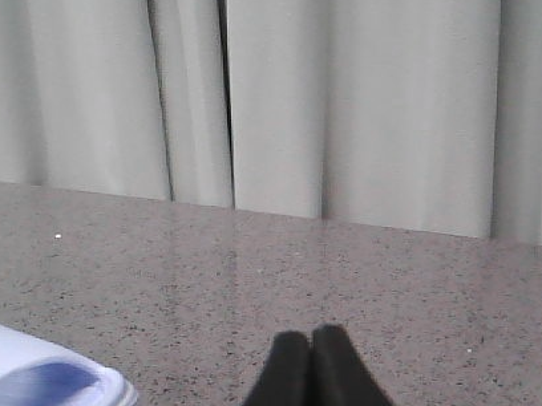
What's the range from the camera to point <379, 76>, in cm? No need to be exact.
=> 62 cm
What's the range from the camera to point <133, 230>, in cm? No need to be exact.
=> 64 cm
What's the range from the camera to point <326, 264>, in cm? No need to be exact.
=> 56 cm
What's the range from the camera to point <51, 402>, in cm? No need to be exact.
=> 27 cm
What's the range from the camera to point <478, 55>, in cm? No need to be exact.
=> 56 cm
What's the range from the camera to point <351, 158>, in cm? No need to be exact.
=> 66 cm
